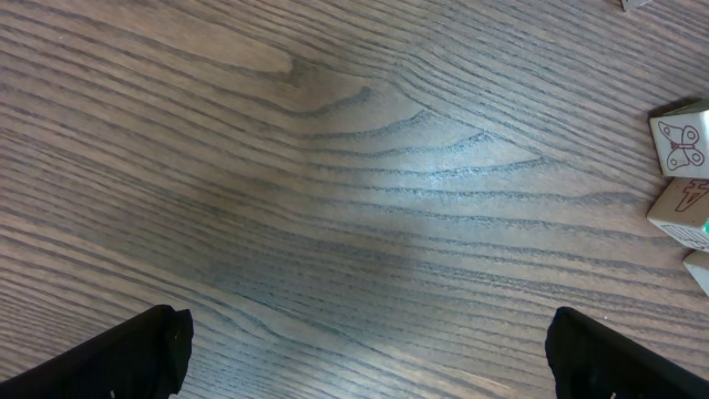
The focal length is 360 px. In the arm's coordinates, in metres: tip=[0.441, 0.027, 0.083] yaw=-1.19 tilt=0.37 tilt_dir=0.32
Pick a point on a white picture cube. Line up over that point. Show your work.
White picture cube: pixel (678, 214)
Where the gripper would land: (349, 251)
Gap right in the picture: about 0.153 m
Gap up in the picture: about 0.023 m
Picture right, in the arm's axes = (cos(yaw), sin(yaw)) = (cos(-1.19), sin(-1.19)) = (0.372, -0.928)
Picture up, in the arm's axes = (-sin(yaw), cos(yaw)) = (0.928, 0.372)
Move = gap right * picture right + gap up * picture up = 0.153 * (0.372, -0.928) + 0.023 * (0.928, 0.372) = (0.078, -0.133) m
Target = tip + move = (0.441, 0.027) + (0.078, -0.133) = (0.519, -0.106) m
Distance to move = sqrt(0.078^2 + (-0.133)^2) = 0.154 m
Lined up to begin with (within 0.02 m)? 0.154 >= 0.02, so no
